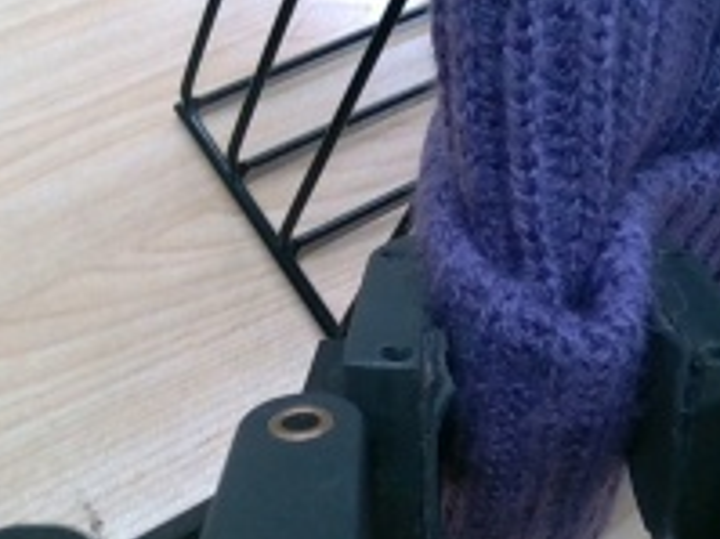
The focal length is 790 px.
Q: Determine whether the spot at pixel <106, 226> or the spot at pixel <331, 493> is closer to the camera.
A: the spot at pixel <331, 493>
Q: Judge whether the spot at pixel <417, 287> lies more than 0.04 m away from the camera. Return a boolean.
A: true
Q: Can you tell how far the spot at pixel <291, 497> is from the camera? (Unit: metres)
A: 0.062 m
